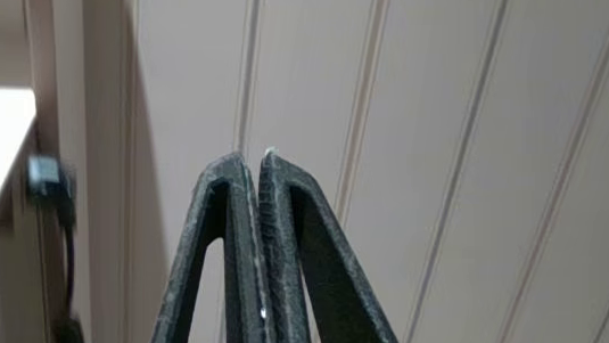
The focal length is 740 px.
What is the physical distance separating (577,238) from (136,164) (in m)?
0.52

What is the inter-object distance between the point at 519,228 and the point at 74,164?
53.2cm

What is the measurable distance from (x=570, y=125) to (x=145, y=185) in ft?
1.51

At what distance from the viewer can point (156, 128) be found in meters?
0.78

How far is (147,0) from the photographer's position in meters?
0.70

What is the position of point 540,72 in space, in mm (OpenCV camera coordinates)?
(233, -100, 795)

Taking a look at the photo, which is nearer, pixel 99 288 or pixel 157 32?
pixel 157 32

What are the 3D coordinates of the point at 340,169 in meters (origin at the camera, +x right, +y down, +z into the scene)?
(0.036, -0.003, 0.830)

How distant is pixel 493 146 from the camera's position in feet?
2.74

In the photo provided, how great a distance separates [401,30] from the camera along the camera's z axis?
2.474 feet

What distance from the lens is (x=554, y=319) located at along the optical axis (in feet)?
3.21

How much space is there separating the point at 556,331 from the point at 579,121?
30.3 centimetres

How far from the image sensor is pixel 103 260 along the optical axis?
859 mm

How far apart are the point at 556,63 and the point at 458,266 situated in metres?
0.27

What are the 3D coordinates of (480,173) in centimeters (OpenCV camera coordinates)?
(18.9, 0.3, 85.3)

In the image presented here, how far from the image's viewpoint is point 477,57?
30.65 inches

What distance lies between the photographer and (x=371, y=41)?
2.478 feet

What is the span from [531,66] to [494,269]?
0.26m

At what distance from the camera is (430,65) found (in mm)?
777
